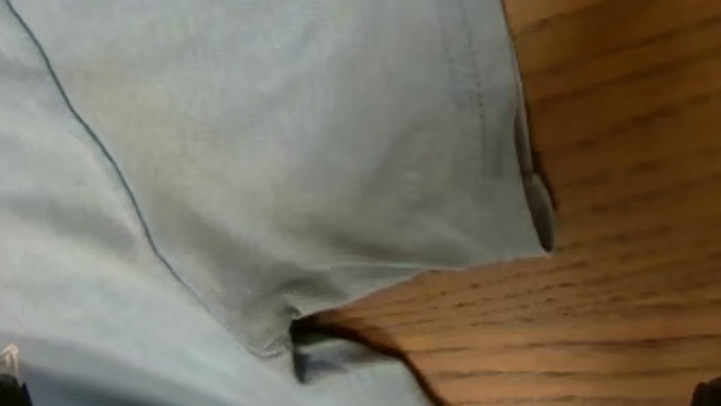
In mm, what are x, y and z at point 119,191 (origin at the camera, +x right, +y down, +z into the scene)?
(-73, -4, 214)

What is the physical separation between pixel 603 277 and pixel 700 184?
0.03 meters

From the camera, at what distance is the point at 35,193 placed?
0.22 metres

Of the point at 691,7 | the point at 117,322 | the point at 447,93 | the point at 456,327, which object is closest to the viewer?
the point at 691,7

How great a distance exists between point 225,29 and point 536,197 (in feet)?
0.31

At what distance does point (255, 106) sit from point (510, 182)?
0.235 feet

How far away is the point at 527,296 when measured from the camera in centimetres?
19.2

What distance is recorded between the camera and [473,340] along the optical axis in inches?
7.93

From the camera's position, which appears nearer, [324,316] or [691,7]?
[691,7]

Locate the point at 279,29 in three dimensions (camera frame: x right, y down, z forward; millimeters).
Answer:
(-21, -46, 183)

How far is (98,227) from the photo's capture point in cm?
22.1

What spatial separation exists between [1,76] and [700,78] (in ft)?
0.64

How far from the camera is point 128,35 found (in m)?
0.19

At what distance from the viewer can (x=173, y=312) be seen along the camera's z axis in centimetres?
22.4

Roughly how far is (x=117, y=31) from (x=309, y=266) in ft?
0.28

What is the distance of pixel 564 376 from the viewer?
19.8cm

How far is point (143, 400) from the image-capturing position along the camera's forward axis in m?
0.24

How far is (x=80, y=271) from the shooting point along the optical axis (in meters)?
0.23

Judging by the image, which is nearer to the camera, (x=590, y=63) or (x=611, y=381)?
(x=590, y=63)

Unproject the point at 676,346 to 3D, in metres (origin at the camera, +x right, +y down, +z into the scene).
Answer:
(0.083, 0.038, 0.187)

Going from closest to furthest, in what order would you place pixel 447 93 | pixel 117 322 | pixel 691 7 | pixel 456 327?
pixel 691 7, pixel 447 93, pixel 456 327, pixel 117 322

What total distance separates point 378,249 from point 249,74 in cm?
6.0

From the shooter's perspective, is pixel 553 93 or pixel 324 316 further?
pixel 324 316
